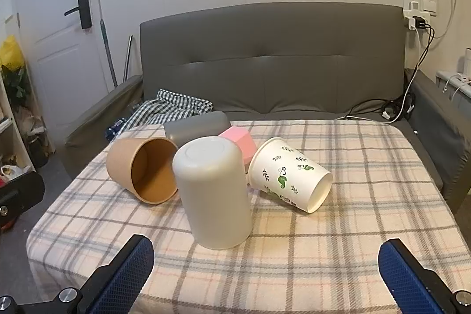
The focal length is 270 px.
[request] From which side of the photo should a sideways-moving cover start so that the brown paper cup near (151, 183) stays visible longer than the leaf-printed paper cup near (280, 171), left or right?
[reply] Right
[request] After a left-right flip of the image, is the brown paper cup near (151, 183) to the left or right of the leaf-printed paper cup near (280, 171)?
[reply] Right
